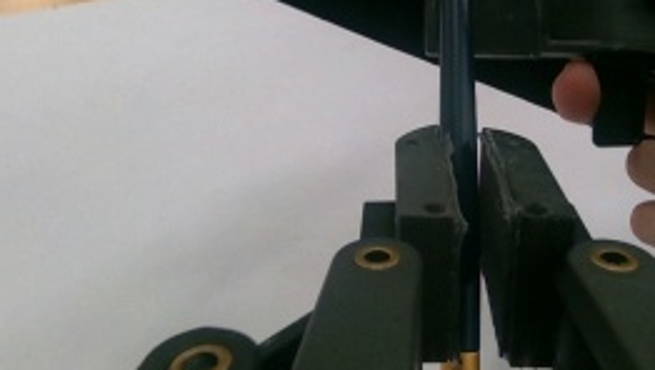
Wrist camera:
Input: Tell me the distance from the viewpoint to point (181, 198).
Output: Around 285 millimetres
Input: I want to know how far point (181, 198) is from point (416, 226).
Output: Around 224 millimetres
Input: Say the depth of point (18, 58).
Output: Around 372 millimetres
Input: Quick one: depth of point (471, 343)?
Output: Around 88 millimetres
